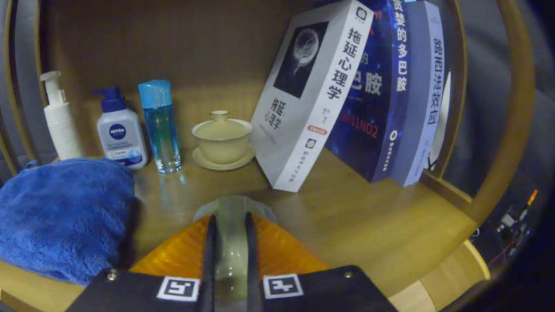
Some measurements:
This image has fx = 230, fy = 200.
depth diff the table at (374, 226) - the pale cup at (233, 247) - 0.089 meters
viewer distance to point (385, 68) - 0.213 meters
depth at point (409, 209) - 0.229 meters
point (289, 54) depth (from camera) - 0.293 meters
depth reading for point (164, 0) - 0.237 meters
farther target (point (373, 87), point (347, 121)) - point (347, 121)
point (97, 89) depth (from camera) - 0.265 meters
